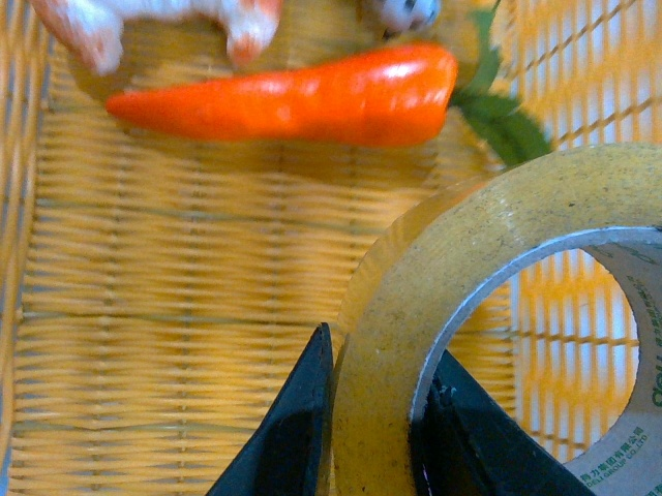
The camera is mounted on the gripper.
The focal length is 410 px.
how far apart the orange carrot seen at (301, 95) and the tape seen at (465, 249)
Report lengths in cm. No need to be exact. Number only. -> 11
how far apart point (532, 329) and point (126, 131)
Report lengths in cm. No need to be exact. Number only. -> 20
how far apart point (153, 160) and point (63, 84)
Report lengths in cm. No need to be exact. Number only. -> 5
